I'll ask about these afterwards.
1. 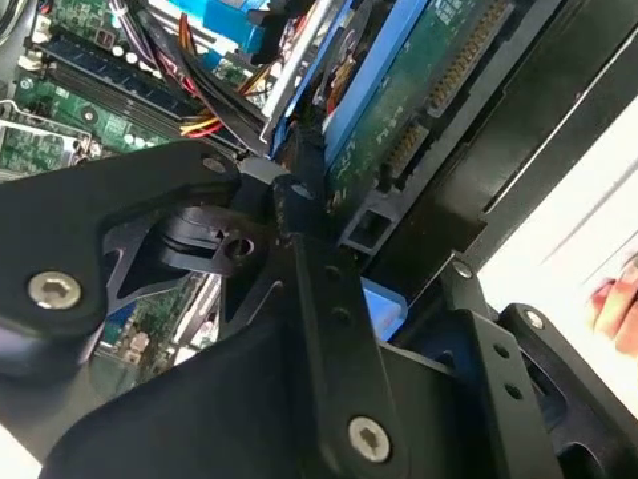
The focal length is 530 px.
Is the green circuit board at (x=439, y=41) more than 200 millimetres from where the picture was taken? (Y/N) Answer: N
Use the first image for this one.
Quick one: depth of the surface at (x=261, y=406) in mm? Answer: 69
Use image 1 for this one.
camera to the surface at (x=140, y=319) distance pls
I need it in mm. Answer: 448
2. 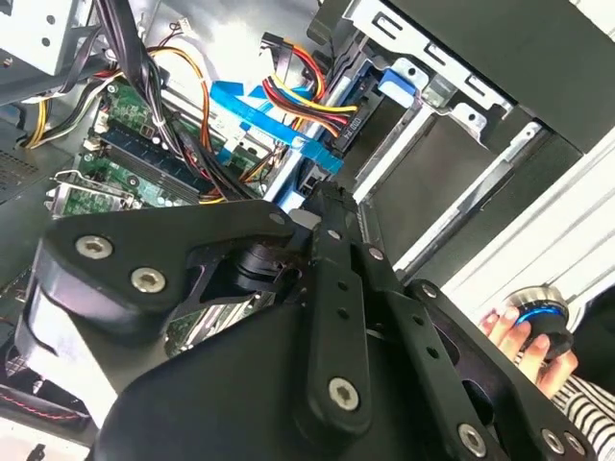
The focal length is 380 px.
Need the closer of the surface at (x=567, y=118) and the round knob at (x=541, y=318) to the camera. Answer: surface at (x=567, y=118)
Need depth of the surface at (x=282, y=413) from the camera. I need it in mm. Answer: 62
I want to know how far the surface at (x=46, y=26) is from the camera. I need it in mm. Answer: 162
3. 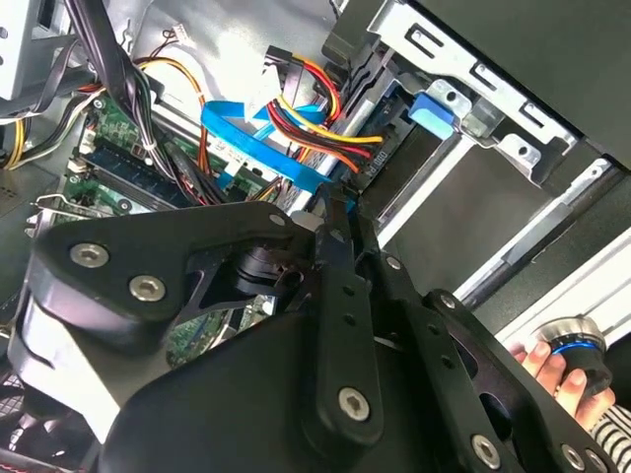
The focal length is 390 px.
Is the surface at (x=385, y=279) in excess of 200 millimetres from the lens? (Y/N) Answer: N
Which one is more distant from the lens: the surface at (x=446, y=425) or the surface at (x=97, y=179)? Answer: surface at (x=97, y=179)
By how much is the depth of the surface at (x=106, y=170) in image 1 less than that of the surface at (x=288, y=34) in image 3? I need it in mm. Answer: 184
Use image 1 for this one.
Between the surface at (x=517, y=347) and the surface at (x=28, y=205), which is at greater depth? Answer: surface at (x=517, y=347)
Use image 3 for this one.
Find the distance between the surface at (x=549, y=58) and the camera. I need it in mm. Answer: 117
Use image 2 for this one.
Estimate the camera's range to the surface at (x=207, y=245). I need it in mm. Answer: 88
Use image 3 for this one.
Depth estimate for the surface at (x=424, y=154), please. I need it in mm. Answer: 157
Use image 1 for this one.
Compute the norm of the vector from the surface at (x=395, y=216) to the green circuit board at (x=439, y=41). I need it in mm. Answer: 36
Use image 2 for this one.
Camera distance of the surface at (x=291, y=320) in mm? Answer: 83
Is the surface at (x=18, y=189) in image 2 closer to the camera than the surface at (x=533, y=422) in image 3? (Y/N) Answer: N
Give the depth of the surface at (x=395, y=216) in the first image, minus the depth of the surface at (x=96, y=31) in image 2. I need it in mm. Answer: -115
